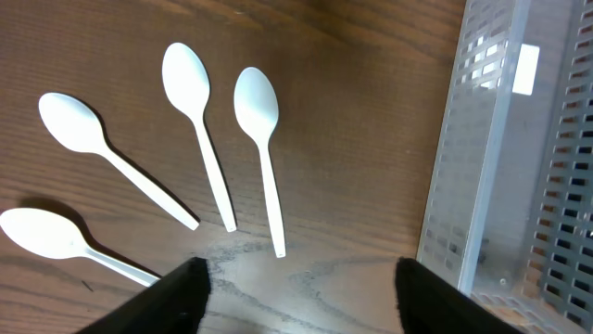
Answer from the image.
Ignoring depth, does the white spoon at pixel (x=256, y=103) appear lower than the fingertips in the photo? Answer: No.
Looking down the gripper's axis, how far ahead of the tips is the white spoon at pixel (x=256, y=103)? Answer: The white spoon at pixel (x=256, y=103): 0.192m.
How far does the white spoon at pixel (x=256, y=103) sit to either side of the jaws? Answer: That's 0.037m to the left.
